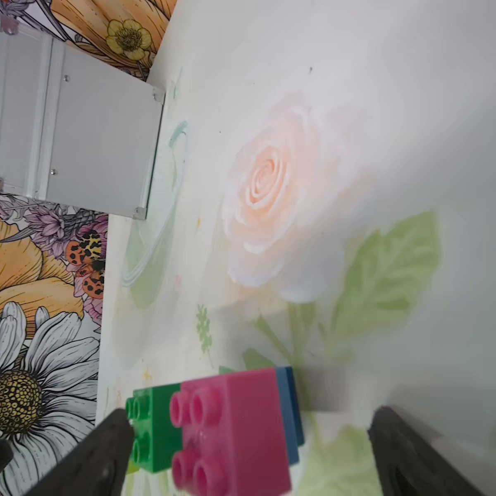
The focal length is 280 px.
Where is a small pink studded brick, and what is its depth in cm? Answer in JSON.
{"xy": [231, 460], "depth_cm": 8.8}
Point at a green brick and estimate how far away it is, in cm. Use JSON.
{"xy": [157, 438], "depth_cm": 12.3}
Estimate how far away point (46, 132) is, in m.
0.300
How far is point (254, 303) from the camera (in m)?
0.166
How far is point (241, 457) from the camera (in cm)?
8.9
